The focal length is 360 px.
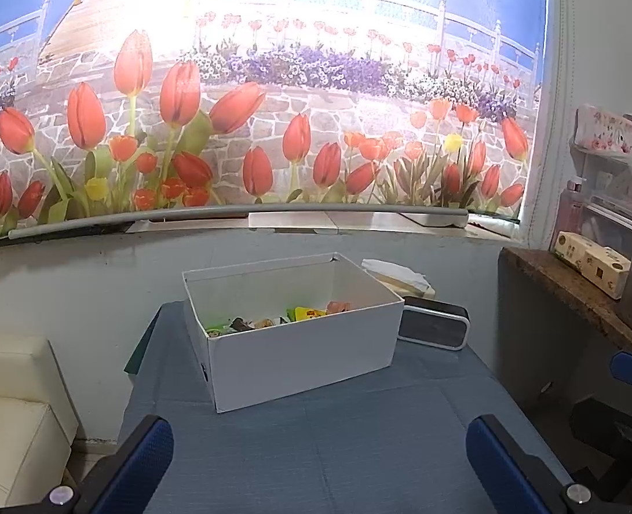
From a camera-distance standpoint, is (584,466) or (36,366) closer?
(36,366)

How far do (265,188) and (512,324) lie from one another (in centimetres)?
85.8

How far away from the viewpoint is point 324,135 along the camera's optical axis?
0.708 m

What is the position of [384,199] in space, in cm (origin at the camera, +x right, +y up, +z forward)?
(15.6, 13.6, 80.6)

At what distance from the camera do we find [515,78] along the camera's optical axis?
2.468 ft

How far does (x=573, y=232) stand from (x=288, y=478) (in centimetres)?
100.8

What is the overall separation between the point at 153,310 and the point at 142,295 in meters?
0.047

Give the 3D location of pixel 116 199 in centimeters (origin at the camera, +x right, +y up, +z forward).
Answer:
(-39.9, 12.9, 63.5)

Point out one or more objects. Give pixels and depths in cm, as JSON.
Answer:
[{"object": "white box", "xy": [306, 356], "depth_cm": 45.4}]

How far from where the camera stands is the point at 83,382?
0.799 m

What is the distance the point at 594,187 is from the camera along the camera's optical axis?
0.811m

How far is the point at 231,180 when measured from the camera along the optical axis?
0.694 metres

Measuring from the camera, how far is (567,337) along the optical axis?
1102 mm

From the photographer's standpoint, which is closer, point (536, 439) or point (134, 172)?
point (536, 439)

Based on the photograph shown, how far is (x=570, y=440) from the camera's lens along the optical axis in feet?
3.399

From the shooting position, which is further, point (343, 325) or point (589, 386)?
point (589, 386)

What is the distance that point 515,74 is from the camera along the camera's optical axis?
2.451 feet

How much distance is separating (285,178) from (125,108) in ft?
1.182
